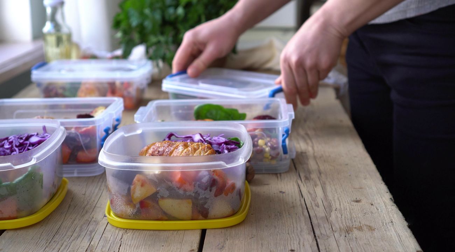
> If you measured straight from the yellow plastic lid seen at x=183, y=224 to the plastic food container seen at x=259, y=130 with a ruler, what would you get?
0.192 metres
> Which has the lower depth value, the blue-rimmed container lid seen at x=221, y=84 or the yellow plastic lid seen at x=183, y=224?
Pretty sure it's the yellow plastic lid.
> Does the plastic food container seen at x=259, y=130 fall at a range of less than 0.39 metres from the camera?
No.
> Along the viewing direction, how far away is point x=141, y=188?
Point x=141, y=188 sits about 0.702 metres away.
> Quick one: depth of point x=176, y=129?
The depth is 0.804 metres.
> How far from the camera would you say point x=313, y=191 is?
Point x=313, y=191 sits about 0.803 metres away.
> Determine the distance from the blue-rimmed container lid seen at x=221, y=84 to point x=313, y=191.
The distance is about 0.359 metres.
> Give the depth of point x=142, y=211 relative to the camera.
0.715 metres, roughly.
